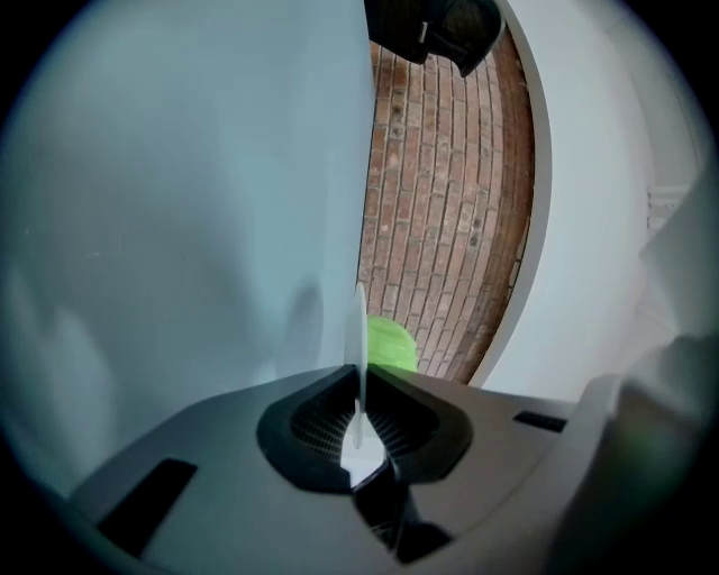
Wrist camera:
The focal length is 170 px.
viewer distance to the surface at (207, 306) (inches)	2.6
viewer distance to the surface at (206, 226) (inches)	2.3
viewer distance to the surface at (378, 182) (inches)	21.2
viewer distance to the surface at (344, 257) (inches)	15.2
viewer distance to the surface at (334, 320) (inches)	14.4
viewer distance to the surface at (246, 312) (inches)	3.7
